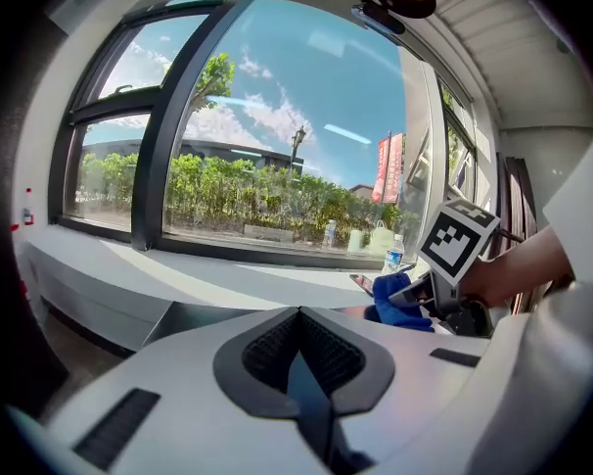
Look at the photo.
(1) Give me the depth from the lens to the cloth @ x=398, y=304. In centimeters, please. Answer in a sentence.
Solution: The cloth @ x=398, y=304 is at a depth of 19.8 centimeters.
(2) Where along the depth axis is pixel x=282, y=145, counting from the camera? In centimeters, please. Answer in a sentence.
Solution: The range from the camera to pixel x=282, y=145 is 61.2 centimeters.
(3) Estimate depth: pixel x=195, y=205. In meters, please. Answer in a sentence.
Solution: Measured from the camera, pixel x=195, y=205 is 0.569 meters away.
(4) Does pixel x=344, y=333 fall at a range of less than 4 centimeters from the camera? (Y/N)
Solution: N
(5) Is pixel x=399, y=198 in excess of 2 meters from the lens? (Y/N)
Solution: N
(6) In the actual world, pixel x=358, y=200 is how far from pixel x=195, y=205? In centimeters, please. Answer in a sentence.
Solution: The direct distance between pixel x=358, y=200 and pixel x=195, y=205 works out to 82.5 centimeters.
